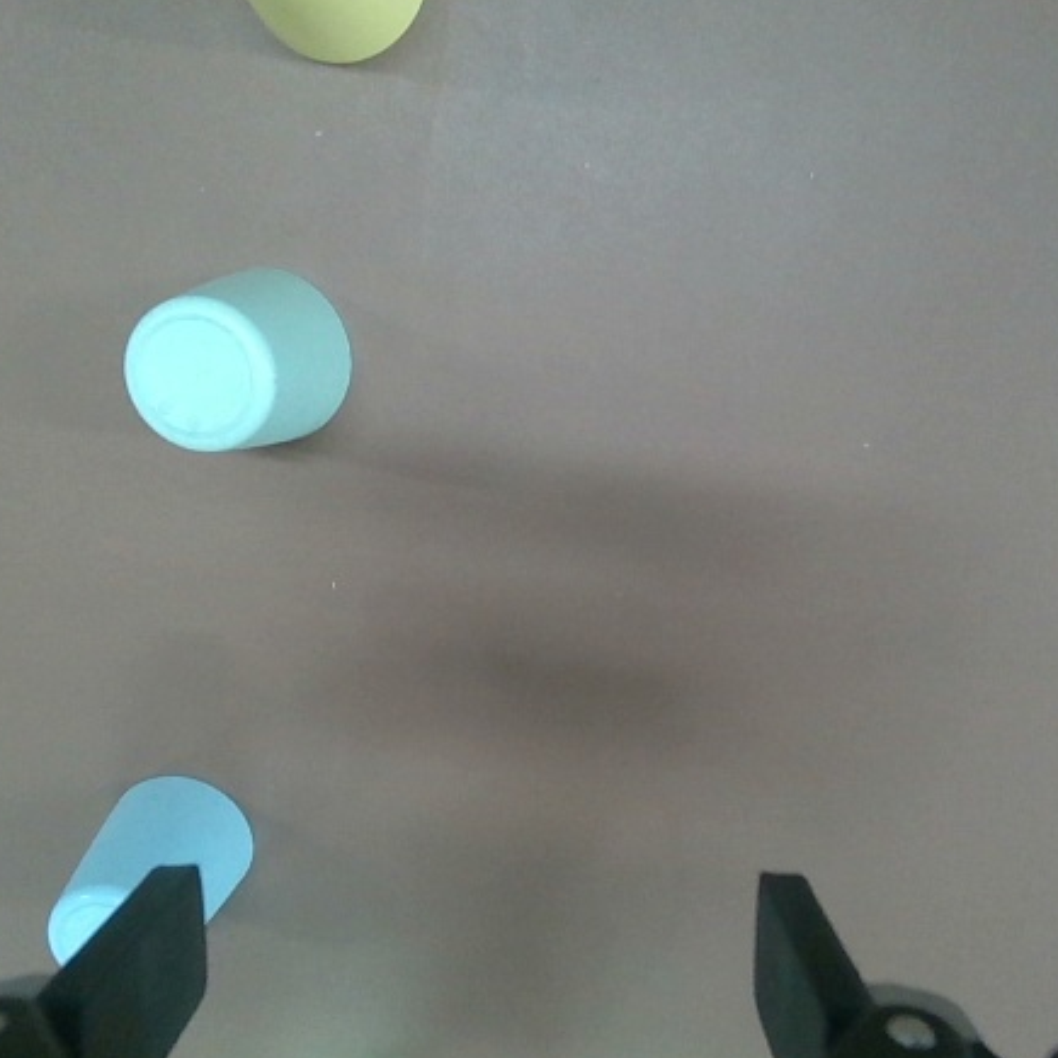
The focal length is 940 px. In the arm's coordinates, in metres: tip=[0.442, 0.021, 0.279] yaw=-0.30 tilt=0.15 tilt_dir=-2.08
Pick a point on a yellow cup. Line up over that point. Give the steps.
Yellow cup: at (333, 13)
Going straight down, the gripper lands at: (540, 522)
Offset right in the image: about -0.070 m
Offset up in the image: about 0.203 m
Image right, in the arm's axes = (cos(yaw), sin(yaw)) = (cos(-0.30), sin(-0.30)) = (0.955, -0.296)
Image up, in the arm's axes = (-sin(yaw), cos(yaw)) = (0.296, 0.955)
Move = offset right * image right + offset up * image up = -0.070 * (0.955, -0.296) + 0.203 * (0.296, 0.955) = (-0.007, 0.215) m
New position = tip + move = (0.442, 0.021) + (-0.007, 0.215) = (0.435, 0.236) m
Length of the move = sqrt((-0.007)^2 + 0.215^2) = 0.215 m
Lined up before the move (within 0.02 m)? 0.215 >= 0.02, so no
